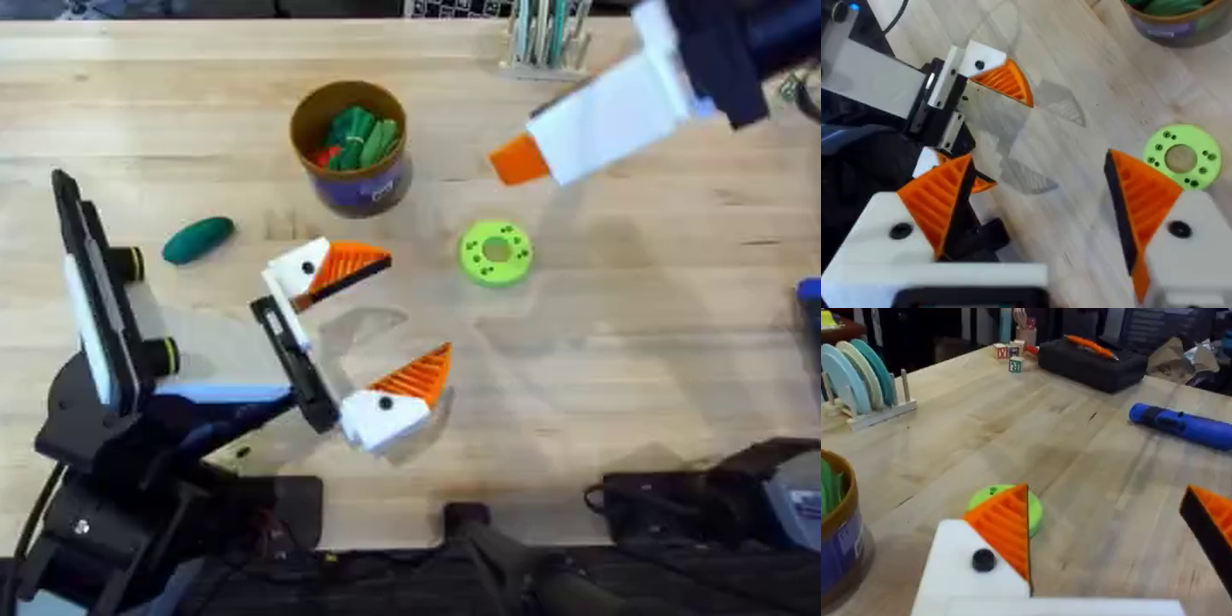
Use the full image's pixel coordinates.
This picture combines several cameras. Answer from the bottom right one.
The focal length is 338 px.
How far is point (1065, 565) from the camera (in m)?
0.362
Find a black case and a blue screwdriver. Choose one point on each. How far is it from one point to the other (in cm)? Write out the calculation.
Black case: pixel (1091, 359), depth ~ 79.5 cm
Blue screwdriver: pixel (1188, 428), depth ~ 60.6 cm
Difference across the image ~ 23.5 cm
Depth difference = 79.5 - 60.6 = 18.9 cm
Total distance = sqrt(difference across the image**2 + depth difference**2) = sqrt(23.5**2 + 18.9**2) = 30.2 cm
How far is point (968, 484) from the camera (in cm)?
46.0
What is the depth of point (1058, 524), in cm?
41.2
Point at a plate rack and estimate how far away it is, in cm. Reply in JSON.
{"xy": [877, 419], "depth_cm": 56.9}
